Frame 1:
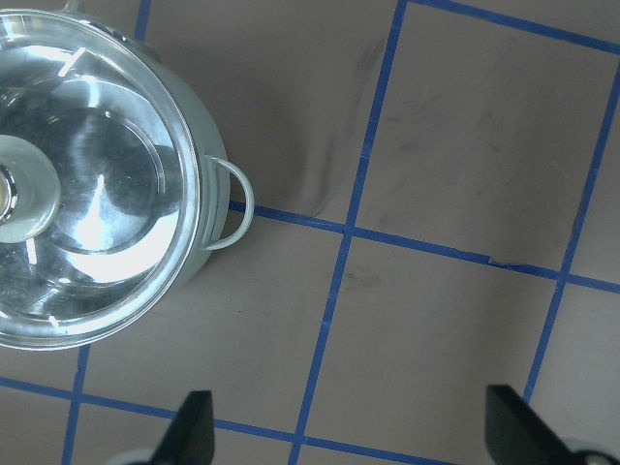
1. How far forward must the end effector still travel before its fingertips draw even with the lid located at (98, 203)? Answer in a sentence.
Counting only the direction the gripper points, the lid located at (98, 203) is ahead of the jaw tips by 22.9 cm.
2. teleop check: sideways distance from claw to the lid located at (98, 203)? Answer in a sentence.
The side offset from the fingertips to the lid located at (98, 203) works out to 19.5 cm to the left.
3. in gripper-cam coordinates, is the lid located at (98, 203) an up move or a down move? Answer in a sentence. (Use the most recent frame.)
To line up on the lid located at (98, 203), the camera view shows the gripper should go up.
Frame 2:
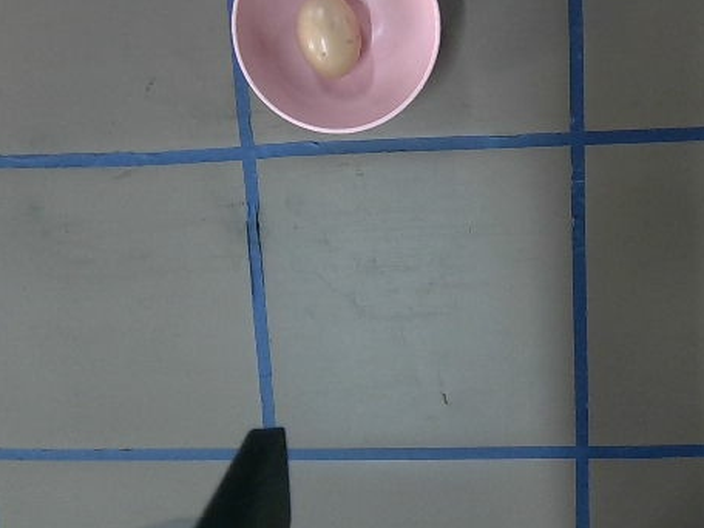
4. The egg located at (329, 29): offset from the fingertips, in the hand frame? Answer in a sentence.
Using the gripper's own axes, the move from the fingertips to the egg located at (329, 29) is 8.9 cm to the left, 12.7 cm up and 32.7 cm forward.
